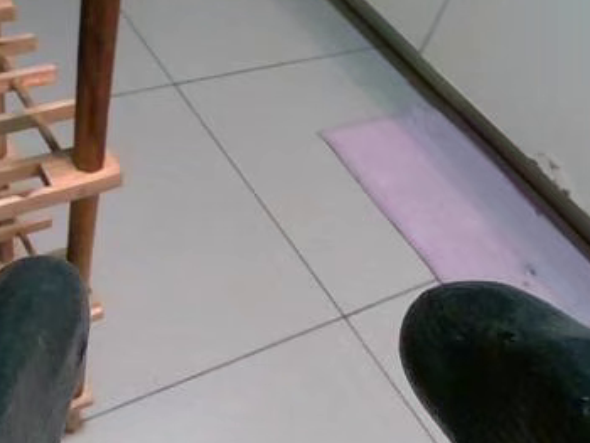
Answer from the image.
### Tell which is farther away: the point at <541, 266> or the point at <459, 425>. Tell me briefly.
I think the point at <541, 266>.

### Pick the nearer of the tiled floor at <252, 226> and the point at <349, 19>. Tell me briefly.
Going with the tiled floor at <252, 226>.

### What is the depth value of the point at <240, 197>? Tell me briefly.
About 1.004 m.

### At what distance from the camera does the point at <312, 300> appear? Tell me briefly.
It's 0.930 m away.

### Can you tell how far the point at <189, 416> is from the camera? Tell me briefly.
I'd estimate 0.783 m.

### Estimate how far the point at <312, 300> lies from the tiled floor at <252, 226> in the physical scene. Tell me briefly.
I get 0.140 m.

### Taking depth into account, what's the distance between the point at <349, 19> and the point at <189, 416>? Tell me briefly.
It's about 0.911 m.

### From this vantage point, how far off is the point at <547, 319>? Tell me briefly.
It's 0.084 m away.

